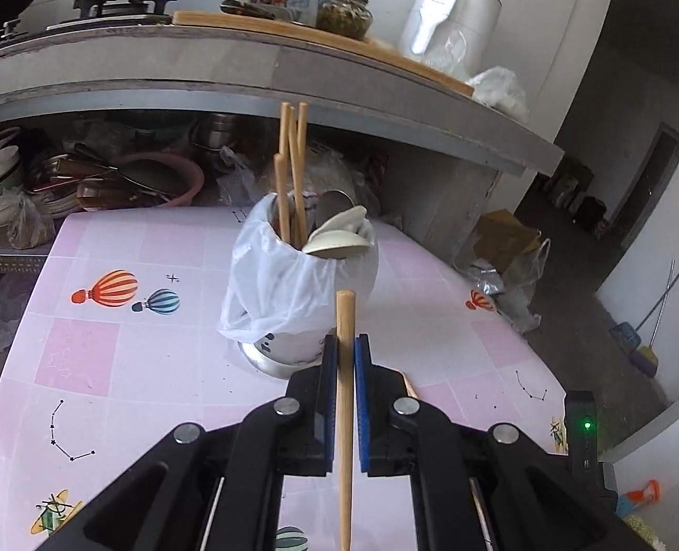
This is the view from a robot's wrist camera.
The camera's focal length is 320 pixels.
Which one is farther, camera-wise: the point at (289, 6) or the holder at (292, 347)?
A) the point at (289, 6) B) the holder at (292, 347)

A) the point at (289, 6)

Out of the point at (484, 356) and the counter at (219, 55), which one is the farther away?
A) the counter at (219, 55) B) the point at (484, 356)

B) the point at (484, 356)

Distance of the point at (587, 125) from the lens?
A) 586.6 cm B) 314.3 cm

B) 314.3 cm

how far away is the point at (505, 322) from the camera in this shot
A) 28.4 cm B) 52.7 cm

B) 52.7 cm

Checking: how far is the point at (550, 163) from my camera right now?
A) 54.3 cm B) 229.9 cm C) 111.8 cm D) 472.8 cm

A) 54.3 cm

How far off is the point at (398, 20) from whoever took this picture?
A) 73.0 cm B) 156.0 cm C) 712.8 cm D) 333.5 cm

A) 73.0 cm

